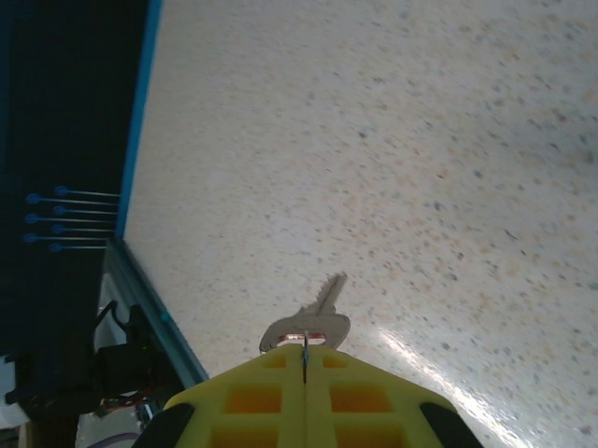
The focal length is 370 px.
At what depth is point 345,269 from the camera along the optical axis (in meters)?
0.246

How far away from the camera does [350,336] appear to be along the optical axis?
0.241 meters

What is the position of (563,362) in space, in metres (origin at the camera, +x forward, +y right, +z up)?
(0.152, 0.111, -0.057)

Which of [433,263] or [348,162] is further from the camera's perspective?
[348,162]

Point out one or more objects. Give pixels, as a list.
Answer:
- key [315,309]

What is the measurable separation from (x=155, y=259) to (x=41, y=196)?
28.1 cm

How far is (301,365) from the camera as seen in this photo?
0.078 metres

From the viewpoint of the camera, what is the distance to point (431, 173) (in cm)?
20.1

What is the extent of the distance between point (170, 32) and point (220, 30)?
155 mm

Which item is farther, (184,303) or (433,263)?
(184,303)

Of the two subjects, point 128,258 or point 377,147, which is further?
point 128,258

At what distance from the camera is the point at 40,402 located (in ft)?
1.234

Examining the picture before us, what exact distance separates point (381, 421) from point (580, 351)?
0.137m

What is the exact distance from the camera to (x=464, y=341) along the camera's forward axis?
0.184 m

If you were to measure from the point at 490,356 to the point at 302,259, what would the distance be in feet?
0.471

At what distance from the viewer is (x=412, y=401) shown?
0.206 feet

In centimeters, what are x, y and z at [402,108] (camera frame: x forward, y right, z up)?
(21.6, 6.0, 7.1)

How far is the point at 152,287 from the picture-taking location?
521mm
